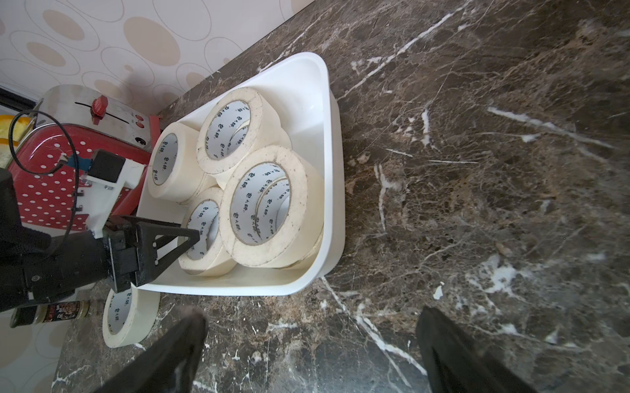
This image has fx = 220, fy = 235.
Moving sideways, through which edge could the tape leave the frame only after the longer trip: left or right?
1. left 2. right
2
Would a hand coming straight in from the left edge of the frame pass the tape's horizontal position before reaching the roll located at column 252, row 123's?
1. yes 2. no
1
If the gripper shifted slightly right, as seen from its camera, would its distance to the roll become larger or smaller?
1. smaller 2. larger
2
